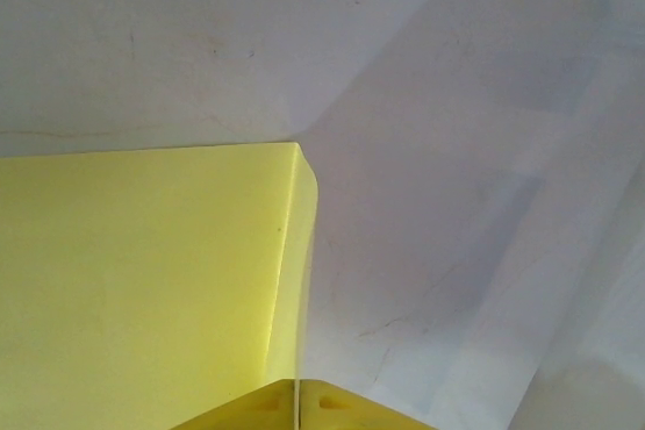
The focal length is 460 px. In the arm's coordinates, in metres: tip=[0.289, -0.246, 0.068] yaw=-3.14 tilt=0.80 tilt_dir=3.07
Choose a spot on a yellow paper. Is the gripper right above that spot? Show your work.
Yellow paper: pixel (109, 295)
Going straight down, the gripper lands at: (166, 301)
Offset right in the image ≈ -0.013 m
Offset up in the image ≈ 0.009 m
Image right, in the arm's axes = (cos(yaw), sin(yaw)) = (cos(-3.14), sin(-3.14)) = (-1.000, -0.002)
Image up, in the arm's axes = (-sin(yaw), cos(yaw)) = (0.002, -1.000)
Move = offset right * image right + offset up * image up = -0.013 * (-1.000, -0.002) + 0.009 * (0.002, -1.000) = (0.013, -0.009) m
Target = tip + move = (0.289, -0.246) + (0.013, -0.009) = (0.302, -0.255) m
Distance to move = sqrt(0.013^2 + (-0.009)^2) = 0.016 m
Lined up (within 0.02 m)? 0.016 < 0.02, so yes
